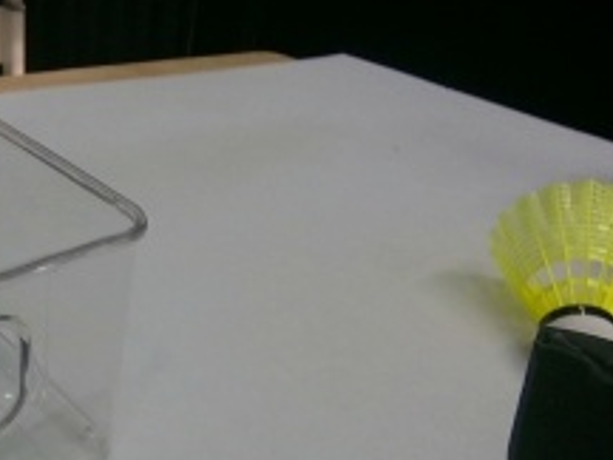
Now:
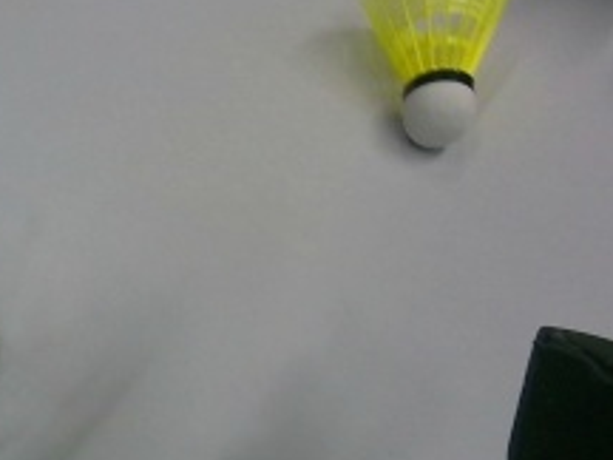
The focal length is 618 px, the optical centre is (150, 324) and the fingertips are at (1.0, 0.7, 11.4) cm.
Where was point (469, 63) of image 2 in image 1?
[611, 305]
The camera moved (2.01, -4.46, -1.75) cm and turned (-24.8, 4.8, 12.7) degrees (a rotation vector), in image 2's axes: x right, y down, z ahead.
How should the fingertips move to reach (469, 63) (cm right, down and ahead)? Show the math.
Match in image 1: (611, 305)
Lens distortion: small
With the camera's turn undone = (611, 305) rotated by (24.8, -4.8, -12.7) degrees = (549, -84)
Parallax in y = -84 - 63 = -147 px
Pixels from centre = -84 - 324 = -408 px
Depth = (focal length · move down - pixels from centre · move ahead) / parallax = (618 · (-4.46) - (-408) · (-1.75)) / (-147) = (-2756.28 - 714) / (-147) = -3470.28 / (-147) = 23.6 cm
Right of the camera = (x - centre x) · depth / focal length = (469 - 150) · 23.6 / 618 = 12.2 cm
Down from the camera = (y - centre y) · depth / focal length = (63 - 324) · 23.6 / 618 = -10.0 cm
From the fingertips = (right, down, depth) - fingertips = (12.2, -10.0, 23.6) - (1.0, 0.7, 11.4) = (11.2, -10.7, 12.2) cm
Between the fingers? no
